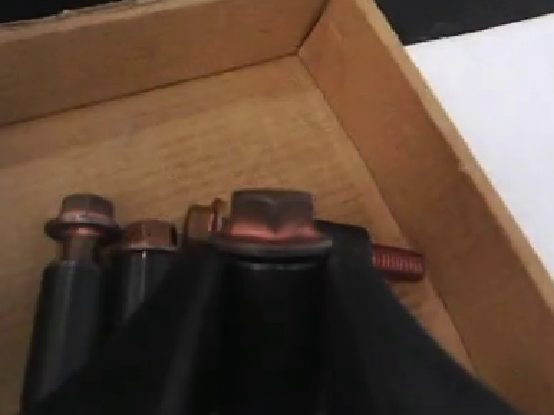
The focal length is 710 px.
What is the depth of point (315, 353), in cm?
11.2
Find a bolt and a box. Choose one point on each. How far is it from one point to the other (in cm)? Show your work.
Bolt: pixel (85, 226), depth ≈ 18.9 cm
Box: pixel (165, 102), depth ≈ 23.5 cm
Offset in the image plane ≈ 3.6 cm
Depth offset = 23.5 - 18.9 = 4.6 cm
Total distance = sqrt(offset in the image plane^2 + depth offset^2) = sqrt(3.6^2 + 4.6^2) = 5.8 cm
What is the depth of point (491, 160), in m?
0.26
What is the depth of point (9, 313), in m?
0.19
